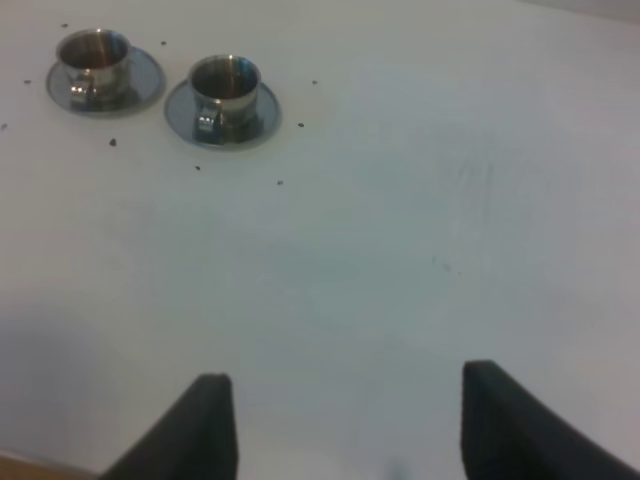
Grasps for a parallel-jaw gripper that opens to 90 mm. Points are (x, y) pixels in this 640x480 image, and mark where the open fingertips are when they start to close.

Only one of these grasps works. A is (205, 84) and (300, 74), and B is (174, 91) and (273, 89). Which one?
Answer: B

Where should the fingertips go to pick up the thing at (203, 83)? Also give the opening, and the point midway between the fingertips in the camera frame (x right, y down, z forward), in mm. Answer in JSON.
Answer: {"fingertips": [[174, 102], [276, 109]], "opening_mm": 89, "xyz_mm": [-85, -120, 539]}

